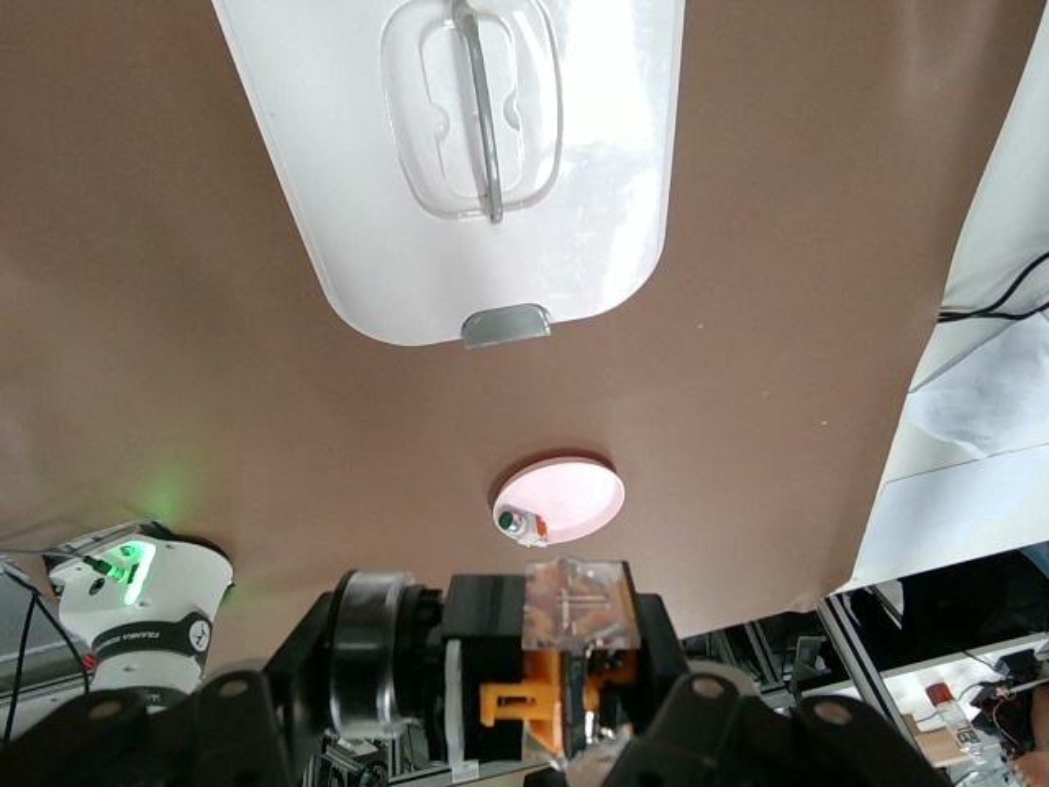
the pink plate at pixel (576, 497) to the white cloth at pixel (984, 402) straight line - 602 millimeters.
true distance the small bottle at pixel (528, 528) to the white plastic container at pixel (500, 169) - 623 millimeters.
